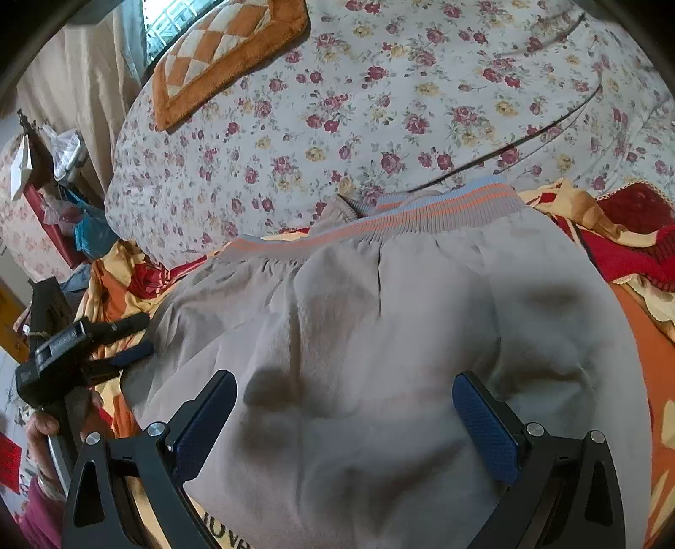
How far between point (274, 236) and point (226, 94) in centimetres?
29.0

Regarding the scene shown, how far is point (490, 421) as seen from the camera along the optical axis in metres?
0.072

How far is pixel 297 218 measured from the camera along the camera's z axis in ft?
1.222

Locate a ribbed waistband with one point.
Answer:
(380, 216)

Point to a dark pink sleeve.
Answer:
(38, 520)

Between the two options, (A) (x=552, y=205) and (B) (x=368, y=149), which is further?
(B) (x=368, y=149)

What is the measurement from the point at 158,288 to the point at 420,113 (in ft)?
2.068

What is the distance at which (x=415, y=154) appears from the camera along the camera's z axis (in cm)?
27.2

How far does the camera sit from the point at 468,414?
0.087 m

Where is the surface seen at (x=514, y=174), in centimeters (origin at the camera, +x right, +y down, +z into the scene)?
(21.0, -14.9, 23.5)

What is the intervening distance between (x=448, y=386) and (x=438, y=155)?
273 millimetres

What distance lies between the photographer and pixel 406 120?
0.854ft

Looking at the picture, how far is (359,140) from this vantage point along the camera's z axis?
0.291 m

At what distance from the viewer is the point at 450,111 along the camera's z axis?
236mm

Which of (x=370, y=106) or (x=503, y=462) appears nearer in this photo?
(x=503, y=462)

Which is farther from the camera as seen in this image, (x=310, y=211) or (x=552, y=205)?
(x=310, y=211)

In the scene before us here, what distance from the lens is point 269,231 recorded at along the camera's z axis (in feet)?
1.315

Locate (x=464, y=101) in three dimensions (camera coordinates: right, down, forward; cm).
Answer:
(15.3, -24.1, 22.3)

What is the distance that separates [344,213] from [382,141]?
111mm
